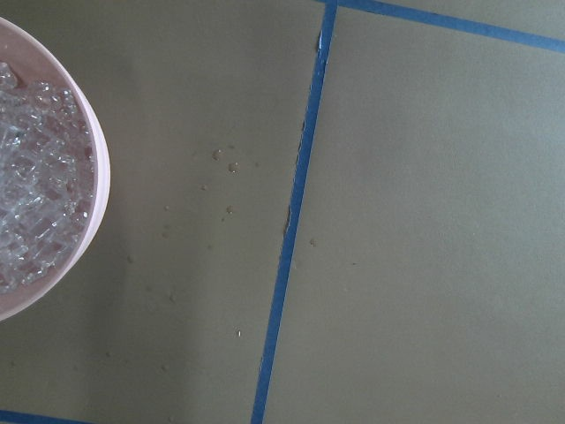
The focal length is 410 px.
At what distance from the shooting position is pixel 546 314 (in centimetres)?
36.9

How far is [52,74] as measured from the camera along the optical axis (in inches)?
11.14

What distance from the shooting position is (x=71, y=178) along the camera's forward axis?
11.88 inches

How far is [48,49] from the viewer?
0.335 metres

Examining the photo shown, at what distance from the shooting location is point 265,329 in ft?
1.171

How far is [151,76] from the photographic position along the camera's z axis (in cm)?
34.0

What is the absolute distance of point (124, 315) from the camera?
0.350m

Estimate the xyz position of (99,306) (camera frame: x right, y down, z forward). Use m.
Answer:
(-0.157, 0.082, 0.348)

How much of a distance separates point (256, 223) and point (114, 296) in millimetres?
136

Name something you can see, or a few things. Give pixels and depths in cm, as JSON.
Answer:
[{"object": "ice", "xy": [36, 194], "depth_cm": 29.5}]

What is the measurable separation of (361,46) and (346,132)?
73 mm

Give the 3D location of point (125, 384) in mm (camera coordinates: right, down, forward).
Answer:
(-137, 151, 353)

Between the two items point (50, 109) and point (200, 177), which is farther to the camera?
point (200, 177)

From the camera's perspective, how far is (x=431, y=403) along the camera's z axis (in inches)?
14.50

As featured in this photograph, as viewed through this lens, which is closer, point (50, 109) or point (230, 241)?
point (50, 109)

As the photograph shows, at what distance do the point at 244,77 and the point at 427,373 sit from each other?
30.6 cm

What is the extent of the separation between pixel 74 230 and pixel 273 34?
0.222m

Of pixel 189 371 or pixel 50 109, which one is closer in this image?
pixel 50 109
